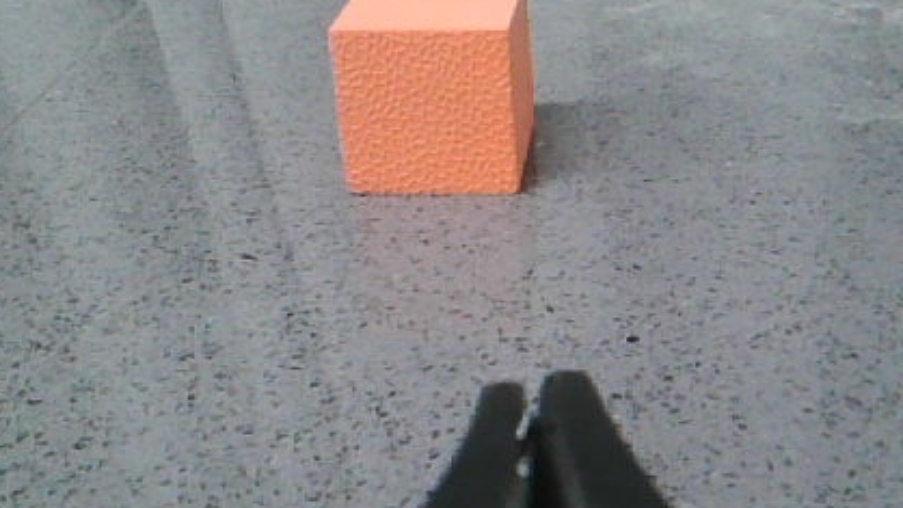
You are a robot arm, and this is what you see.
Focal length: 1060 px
How far ahead of the fingertips is the orange cube, measured along the gripper's pointing direction?
A. 13.5 cm
B. 23.8 cm
B
left/right distance from the fingertips to the orange cube
A. right by 3.7 cm
B. left by 3.7 cm
B
